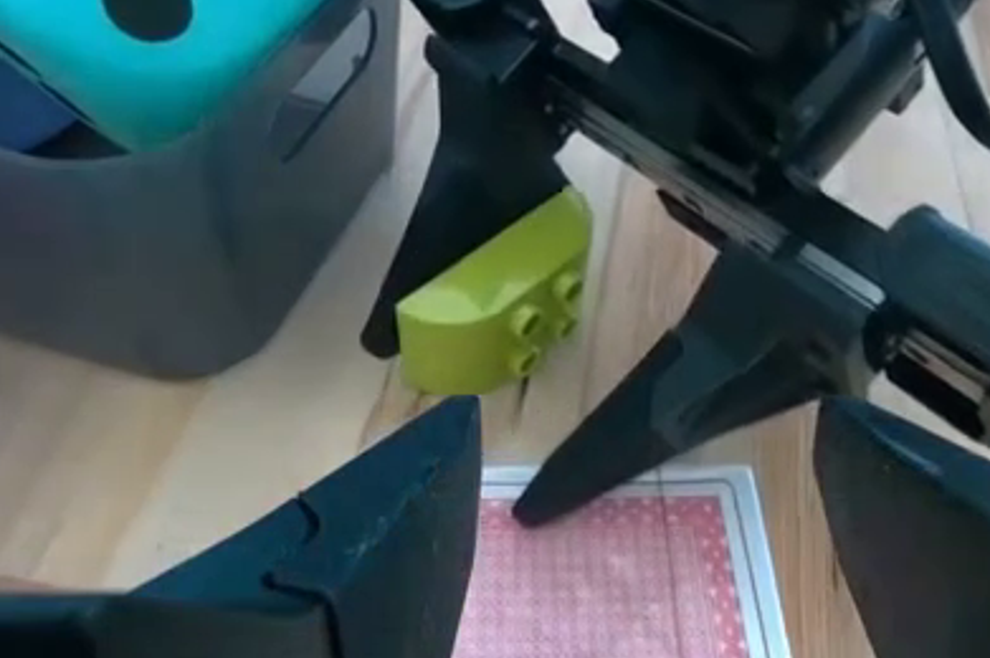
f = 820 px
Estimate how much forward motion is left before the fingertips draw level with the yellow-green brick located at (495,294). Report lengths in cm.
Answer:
9.7
